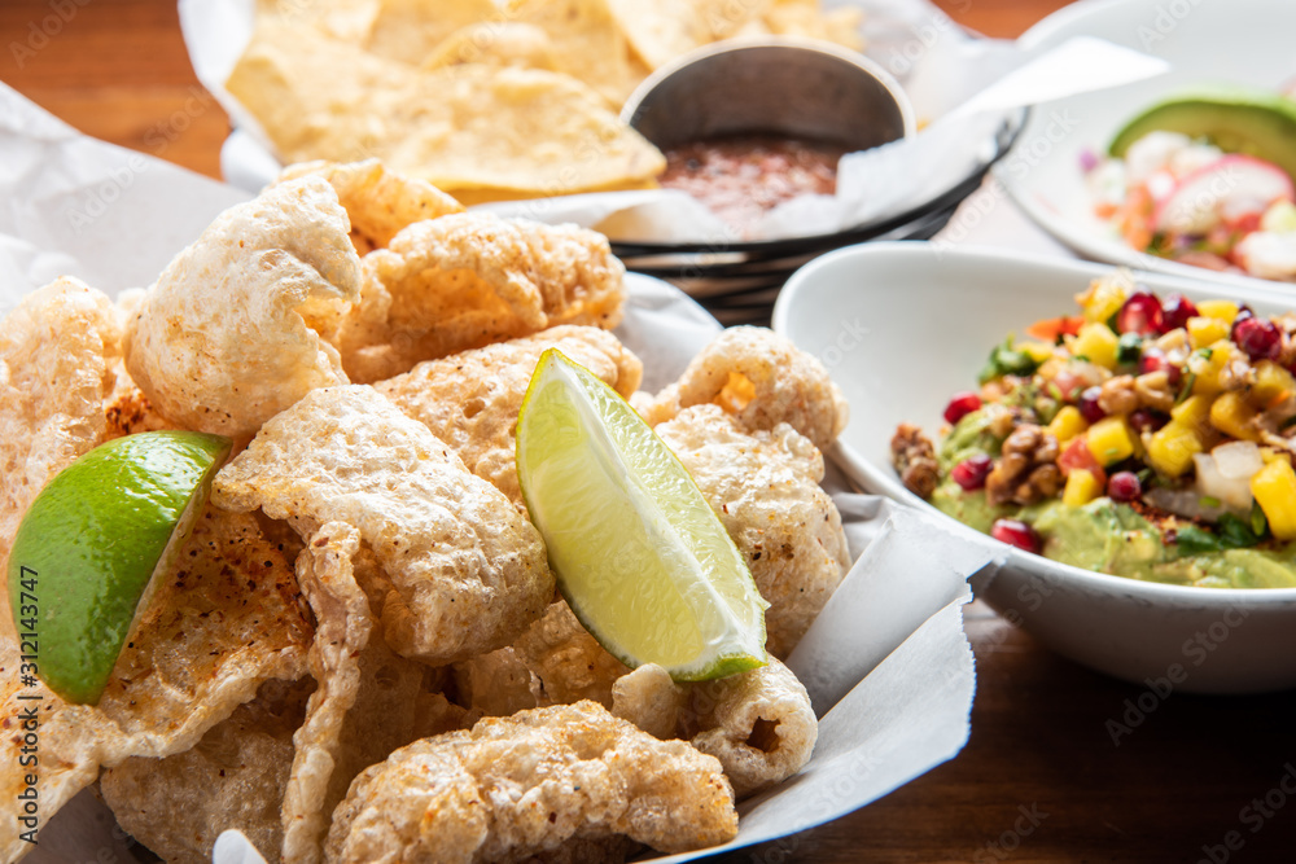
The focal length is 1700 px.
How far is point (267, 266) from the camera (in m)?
0.278
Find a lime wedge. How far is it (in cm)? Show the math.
Pixel: (631, 533)
Edge pixels: (533, 375), (725, 672)
Apparent size = √((725 − 533)² + (672 − 375)²) = 354 px
Physical size ≈ 5.8 cm
Depth = focal length × physical size ÷ apparent size = 1700 × 5.8 ÷ 354 = 27.9 cm
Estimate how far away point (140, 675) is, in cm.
26.8
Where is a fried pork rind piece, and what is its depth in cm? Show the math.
Pixel: (399, 520)
Edge pixels: (270, 421), (532, 621)
Apparent size = √((532 − 270)² + (621 − 421)²) = 330 px
Physical size ≈ 5.3 cm
Depth = focal length × physical size ÷ apparent size = 1700 × 5.3 ÷ 330 = 27.3 cm
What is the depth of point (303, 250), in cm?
28.1
